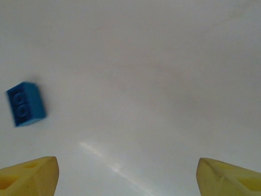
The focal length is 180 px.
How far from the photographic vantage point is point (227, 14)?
17.5cm

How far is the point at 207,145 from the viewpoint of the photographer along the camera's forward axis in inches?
6.80

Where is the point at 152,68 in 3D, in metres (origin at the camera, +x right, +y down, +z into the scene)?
(0.023, -0.031, 0.192)

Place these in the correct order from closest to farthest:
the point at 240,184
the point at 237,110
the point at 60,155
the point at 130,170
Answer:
the point at 240,184 < the point at 237,110 < the point at 130,170 < the point at 60,155

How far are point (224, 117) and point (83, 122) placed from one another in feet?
0.491

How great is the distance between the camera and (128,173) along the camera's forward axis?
192 millimetres

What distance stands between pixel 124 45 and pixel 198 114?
0.108 m

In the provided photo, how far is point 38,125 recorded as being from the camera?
0.227 m

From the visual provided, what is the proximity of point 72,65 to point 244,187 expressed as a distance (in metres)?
0.204

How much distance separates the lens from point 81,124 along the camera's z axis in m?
0.211

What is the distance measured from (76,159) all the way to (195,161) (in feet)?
0.441

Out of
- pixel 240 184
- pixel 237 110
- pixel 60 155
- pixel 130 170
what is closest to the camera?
pixel 240 184

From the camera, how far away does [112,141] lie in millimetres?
199

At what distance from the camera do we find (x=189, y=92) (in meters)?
0.180

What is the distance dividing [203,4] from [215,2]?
1.1cm

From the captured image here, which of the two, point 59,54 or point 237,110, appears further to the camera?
point 59,54

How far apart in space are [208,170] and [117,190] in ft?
0.462

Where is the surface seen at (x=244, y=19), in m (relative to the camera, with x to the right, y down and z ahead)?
(0.107, -0.074, 0.171)

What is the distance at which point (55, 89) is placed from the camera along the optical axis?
22.3cm

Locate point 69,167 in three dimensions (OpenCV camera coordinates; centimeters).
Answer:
(-7.4, 8.4, 21.2)

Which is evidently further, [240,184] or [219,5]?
[219,5]

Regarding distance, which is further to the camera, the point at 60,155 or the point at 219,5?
the point at 60,155

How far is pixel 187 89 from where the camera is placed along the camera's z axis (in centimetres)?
18.1
